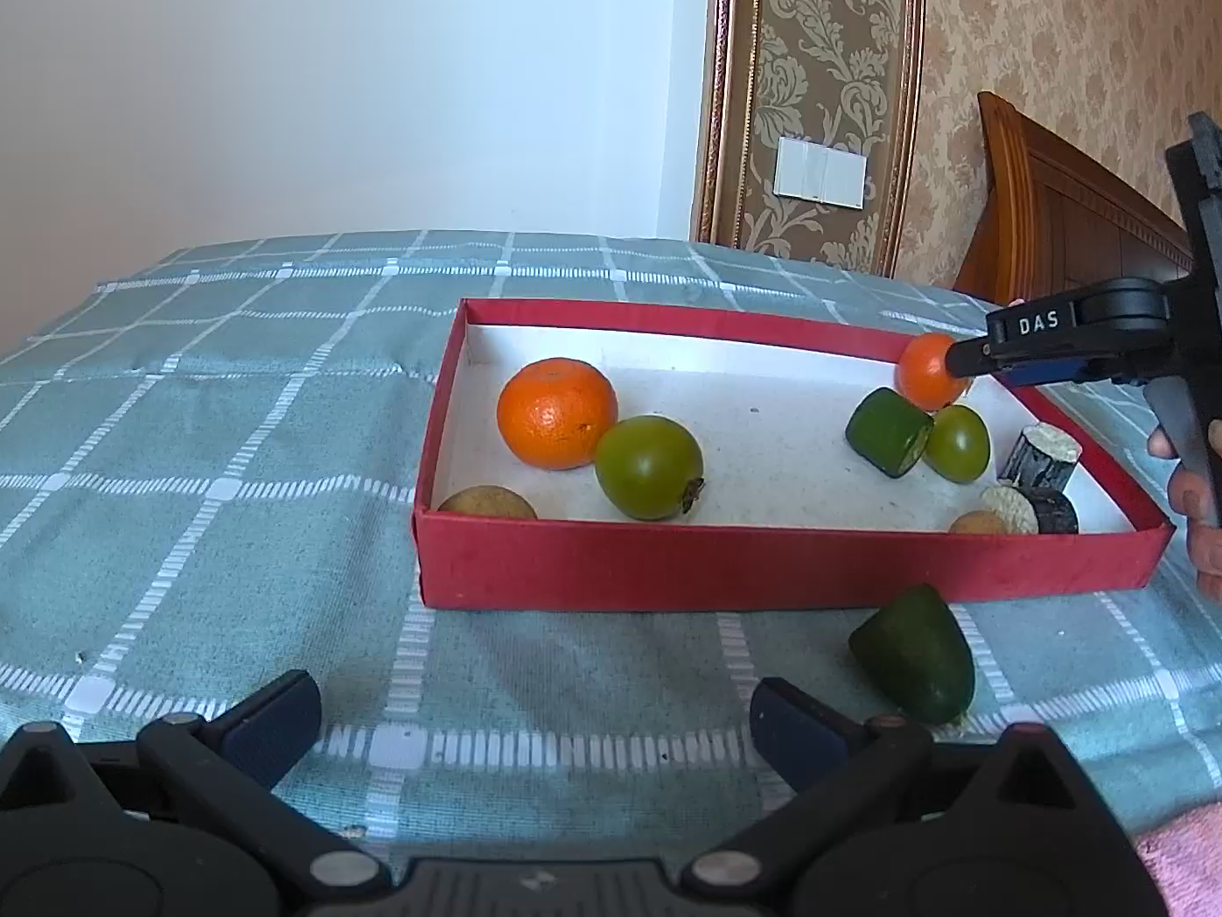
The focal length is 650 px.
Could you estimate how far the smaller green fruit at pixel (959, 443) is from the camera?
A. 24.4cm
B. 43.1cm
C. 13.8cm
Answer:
A. 24.4cm
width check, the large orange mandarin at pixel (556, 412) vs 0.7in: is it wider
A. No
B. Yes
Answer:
B. Yes
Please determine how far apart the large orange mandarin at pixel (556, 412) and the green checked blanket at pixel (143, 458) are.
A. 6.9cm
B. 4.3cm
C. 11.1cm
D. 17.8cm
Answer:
D. 17.8cm
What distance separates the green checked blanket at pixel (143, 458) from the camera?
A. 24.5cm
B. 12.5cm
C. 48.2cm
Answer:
A. 24.5cm
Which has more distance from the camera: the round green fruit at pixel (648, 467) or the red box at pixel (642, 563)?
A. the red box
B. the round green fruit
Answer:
B. the round green fruit
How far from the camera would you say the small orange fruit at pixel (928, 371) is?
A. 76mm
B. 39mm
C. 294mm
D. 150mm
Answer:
C. 294mm
